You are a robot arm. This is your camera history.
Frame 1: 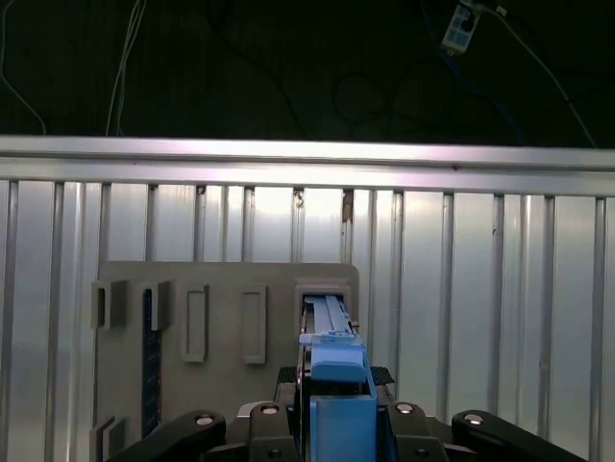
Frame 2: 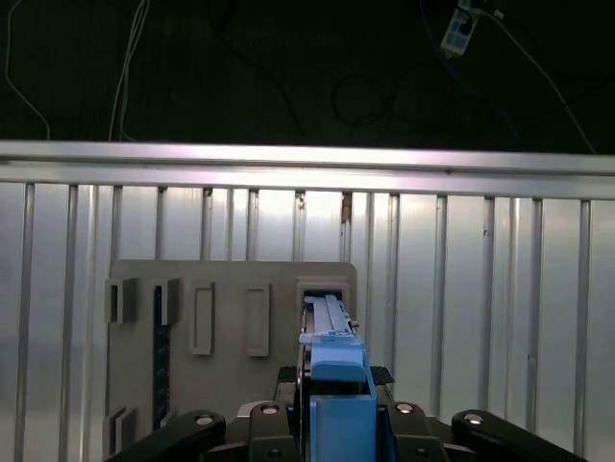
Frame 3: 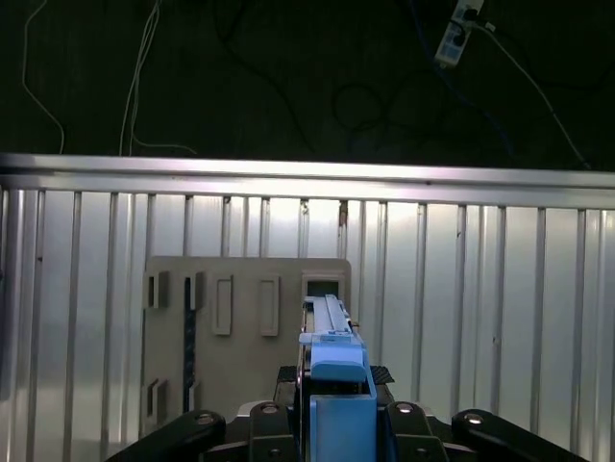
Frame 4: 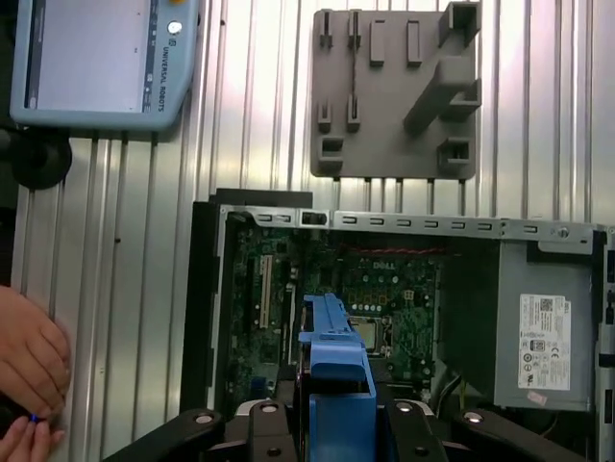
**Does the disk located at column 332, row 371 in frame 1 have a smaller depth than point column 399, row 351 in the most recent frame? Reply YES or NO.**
YES.

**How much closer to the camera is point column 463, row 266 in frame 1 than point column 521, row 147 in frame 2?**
84.3 centimetres.

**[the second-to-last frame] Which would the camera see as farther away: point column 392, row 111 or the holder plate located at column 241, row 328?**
Point column 392, row 111.

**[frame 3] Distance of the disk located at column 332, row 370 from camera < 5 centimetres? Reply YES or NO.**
NO.

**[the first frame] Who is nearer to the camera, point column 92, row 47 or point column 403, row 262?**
Point column 403, row 262.

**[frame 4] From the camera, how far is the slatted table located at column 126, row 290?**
48.8 centimetres.

